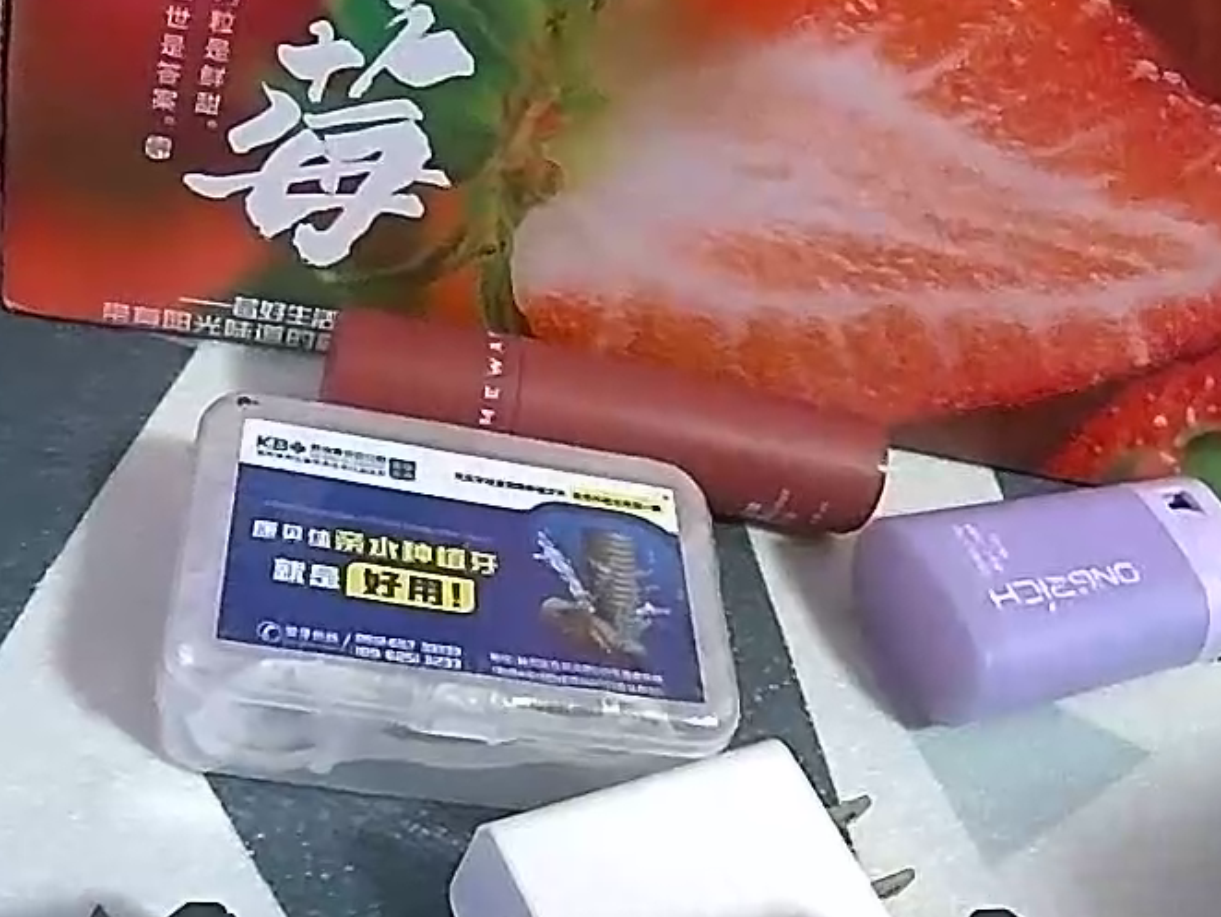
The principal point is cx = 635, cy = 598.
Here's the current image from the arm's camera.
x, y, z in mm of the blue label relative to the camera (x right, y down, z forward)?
[-30, -7, 186]

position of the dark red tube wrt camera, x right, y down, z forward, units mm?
[30, -25, 242]

